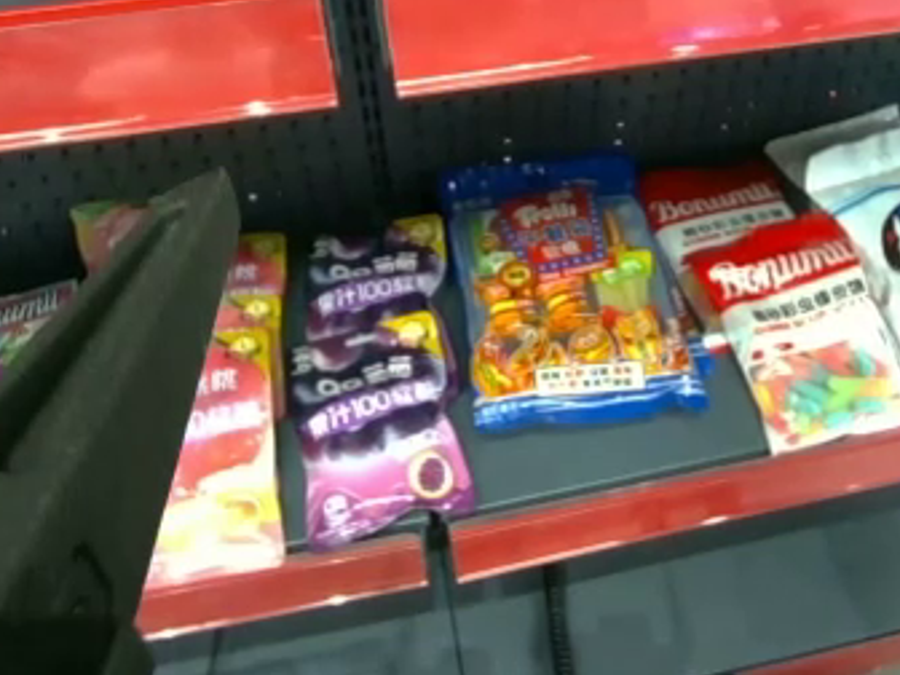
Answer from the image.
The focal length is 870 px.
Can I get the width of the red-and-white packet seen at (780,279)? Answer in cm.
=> About 11.2 centimeters.
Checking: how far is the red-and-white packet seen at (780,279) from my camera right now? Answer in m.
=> About 0.648 meters.
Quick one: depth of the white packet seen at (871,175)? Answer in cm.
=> About 70.3 centimeters.
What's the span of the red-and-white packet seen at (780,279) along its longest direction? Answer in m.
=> About 0.165 meters.
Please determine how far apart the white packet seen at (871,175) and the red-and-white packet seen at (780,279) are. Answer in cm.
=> About 13.5 centimeters.
